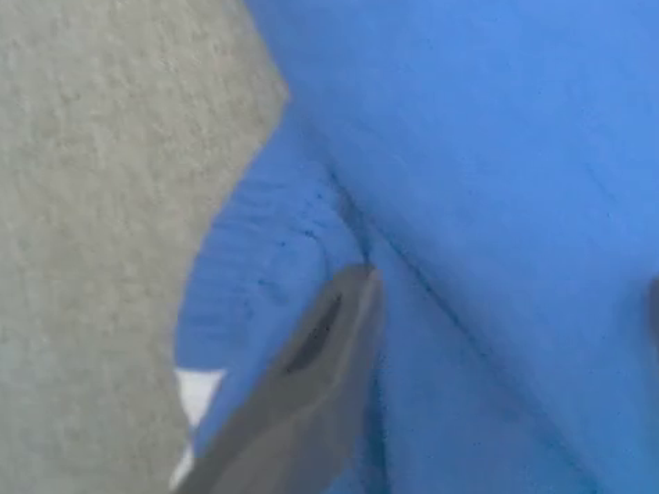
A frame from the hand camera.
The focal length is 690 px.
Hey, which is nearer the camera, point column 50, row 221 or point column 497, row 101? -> Point column 497, row 101
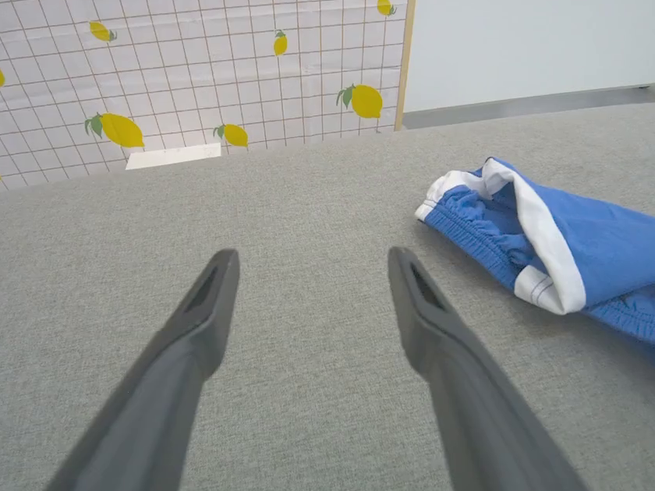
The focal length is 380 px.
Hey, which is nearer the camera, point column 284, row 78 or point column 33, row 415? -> Point column 33, row 415
